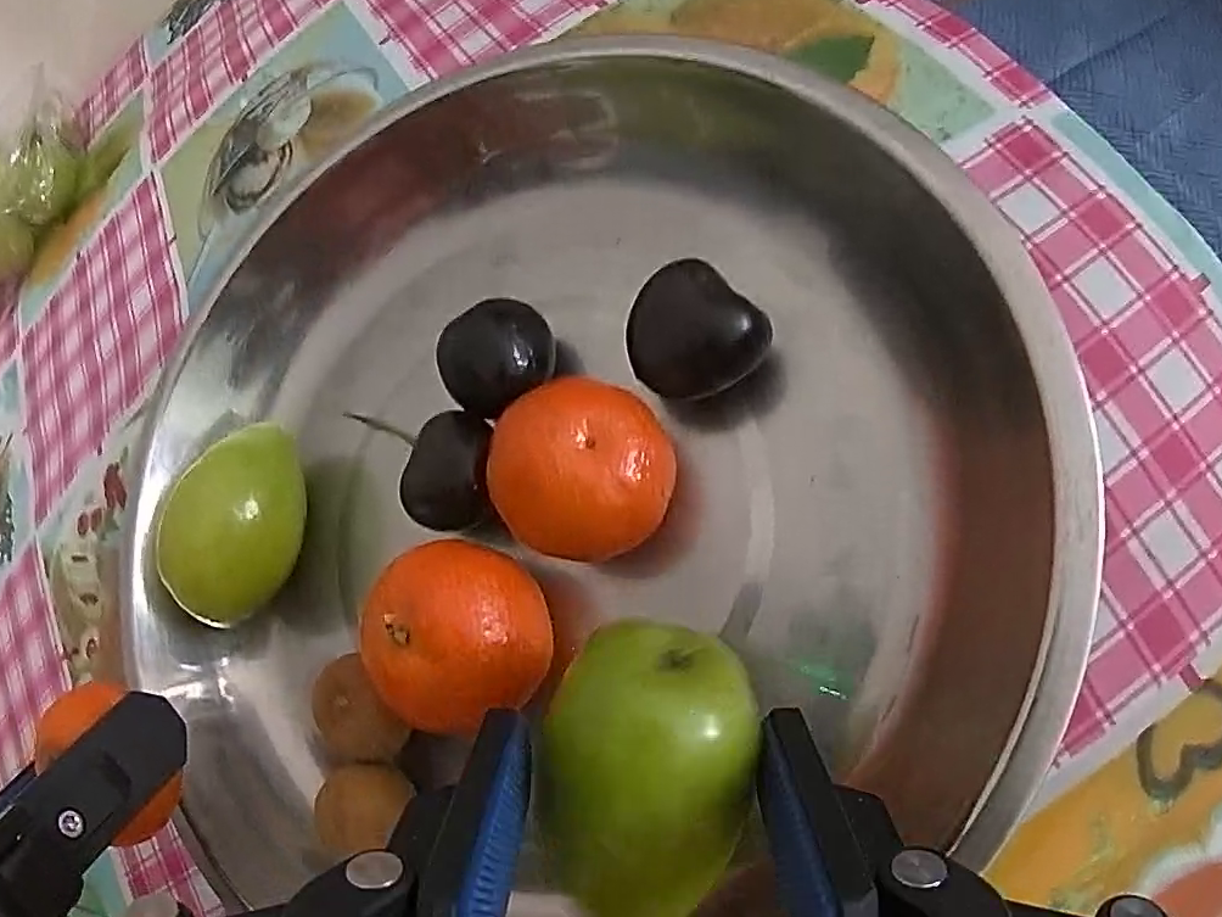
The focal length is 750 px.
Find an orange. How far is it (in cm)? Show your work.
Position in the image: (581, 474)
Edge pixels: (489, 450), (673, 489)
Apparent size = sqrt((673 - 489)^2 + (489 - 450)^2) = 188 px
Actual size: about 3.7 cm
Depth = focal length * actual size / apparent size = 750 * 3.7 / 188 = 14.8 cm
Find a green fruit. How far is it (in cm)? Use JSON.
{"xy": [649, 748], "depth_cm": 10.2}
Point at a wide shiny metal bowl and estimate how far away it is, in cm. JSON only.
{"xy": [885, 523], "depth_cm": 14.6}
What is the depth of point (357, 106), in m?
0.224
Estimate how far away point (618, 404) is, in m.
0.141
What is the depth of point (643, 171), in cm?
17.2
